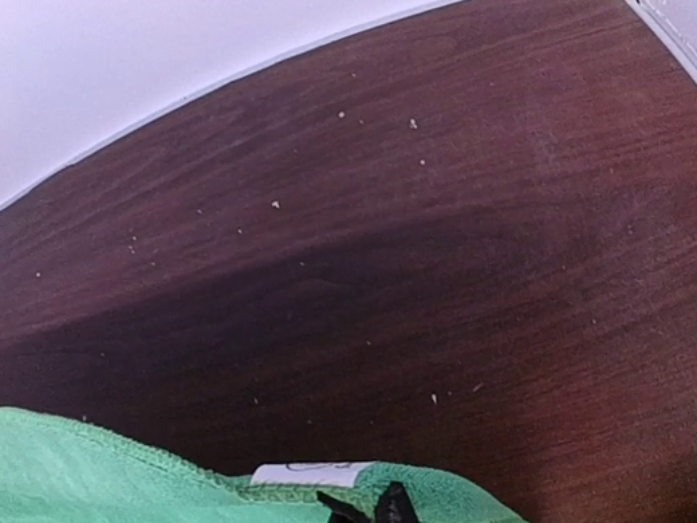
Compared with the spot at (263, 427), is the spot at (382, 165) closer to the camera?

no

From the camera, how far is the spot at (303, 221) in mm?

about 304 millimeters

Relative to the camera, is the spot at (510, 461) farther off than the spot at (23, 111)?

no

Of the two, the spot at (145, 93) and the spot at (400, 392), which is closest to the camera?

the spot at (400, 392)

